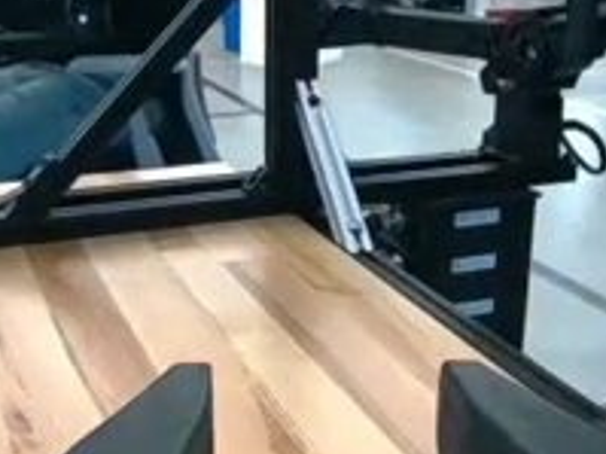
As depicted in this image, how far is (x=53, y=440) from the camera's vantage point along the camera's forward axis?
47.8 centimetres

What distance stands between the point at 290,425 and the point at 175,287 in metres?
0.202

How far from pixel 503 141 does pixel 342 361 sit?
0.433 metres

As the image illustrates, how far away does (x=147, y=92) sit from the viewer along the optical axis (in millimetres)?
762

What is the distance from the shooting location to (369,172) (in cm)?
90.5

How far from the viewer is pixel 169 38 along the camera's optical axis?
76.5 centimetres

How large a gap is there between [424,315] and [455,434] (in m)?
0.545

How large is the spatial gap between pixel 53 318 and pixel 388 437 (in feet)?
0.814

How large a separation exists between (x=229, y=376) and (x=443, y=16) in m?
0.464

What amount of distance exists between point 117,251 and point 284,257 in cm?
12.9

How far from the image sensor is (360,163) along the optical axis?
36.29 inches

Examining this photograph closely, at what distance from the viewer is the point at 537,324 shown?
289.5 centimetres

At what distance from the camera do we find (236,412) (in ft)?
1.673

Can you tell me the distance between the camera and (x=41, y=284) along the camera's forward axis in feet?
2.226

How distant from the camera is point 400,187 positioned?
0.885 meters

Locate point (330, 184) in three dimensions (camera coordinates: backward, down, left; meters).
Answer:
(-0.784, -0.033, -0.020)

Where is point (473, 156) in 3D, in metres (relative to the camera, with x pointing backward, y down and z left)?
(-0.945, -0.066, -0.160)

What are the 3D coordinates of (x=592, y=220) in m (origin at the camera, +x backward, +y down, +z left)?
(-3.798, -0.022, -1.088)
